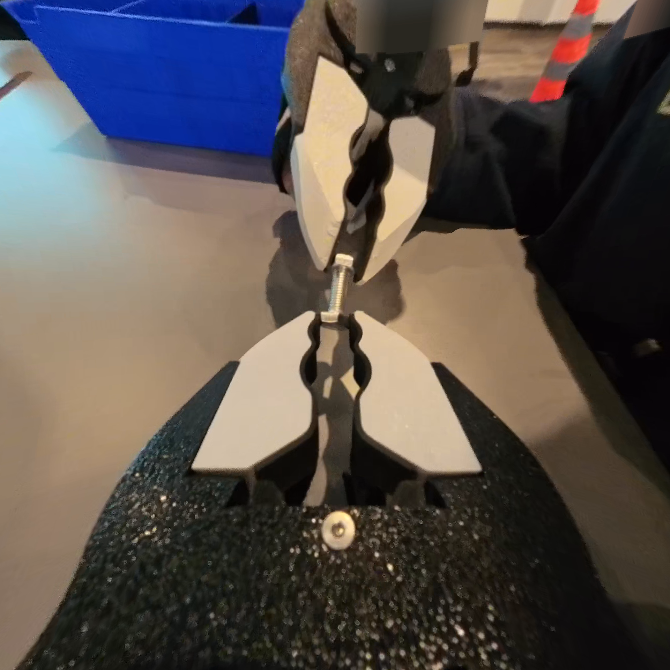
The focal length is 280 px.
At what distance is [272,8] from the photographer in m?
0.351

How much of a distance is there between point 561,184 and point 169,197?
350 mm

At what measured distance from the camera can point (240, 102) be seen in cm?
26.4

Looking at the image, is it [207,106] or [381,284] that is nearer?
[381,284]

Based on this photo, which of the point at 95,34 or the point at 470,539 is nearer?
the point at 470,539

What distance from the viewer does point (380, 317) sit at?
0.202 metres

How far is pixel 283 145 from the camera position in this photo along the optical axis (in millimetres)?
150

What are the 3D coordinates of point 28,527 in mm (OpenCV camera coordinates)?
(-144, 91, 132)

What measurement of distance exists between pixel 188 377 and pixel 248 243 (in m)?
0.124

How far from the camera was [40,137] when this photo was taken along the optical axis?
325 mm

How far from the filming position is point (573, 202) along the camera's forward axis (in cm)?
19.8

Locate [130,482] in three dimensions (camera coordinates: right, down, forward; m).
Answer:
(-0.044, 0.032, 0.060)

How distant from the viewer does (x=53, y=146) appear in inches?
12.37

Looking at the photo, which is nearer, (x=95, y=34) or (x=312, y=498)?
(x=312, y=498)

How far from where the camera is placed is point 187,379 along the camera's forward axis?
17.4 cm

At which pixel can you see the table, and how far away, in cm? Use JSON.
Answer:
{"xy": [109, 290], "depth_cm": 20.9}

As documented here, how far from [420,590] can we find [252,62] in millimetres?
338

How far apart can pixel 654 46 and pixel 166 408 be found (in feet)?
1.248
